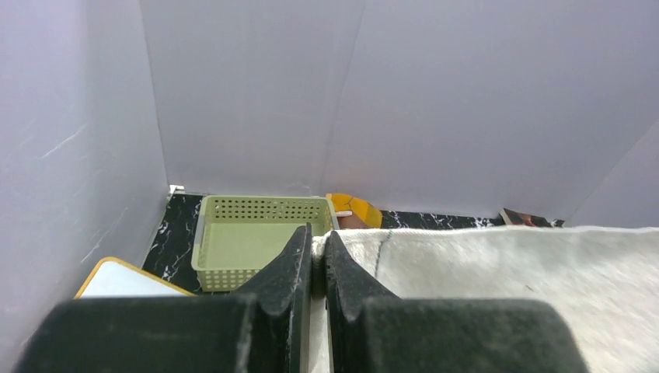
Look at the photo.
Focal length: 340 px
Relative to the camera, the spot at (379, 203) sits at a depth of 0.97 meters.
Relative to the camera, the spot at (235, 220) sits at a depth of 0.80 meters.
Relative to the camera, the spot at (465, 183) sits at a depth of 0.94 meters.
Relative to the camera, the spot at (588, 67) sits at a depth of 0.75 meters.
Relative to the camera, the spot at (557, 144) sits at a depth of 0.87 meters.
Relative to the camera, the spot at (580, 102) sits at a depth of 0.80 meters.
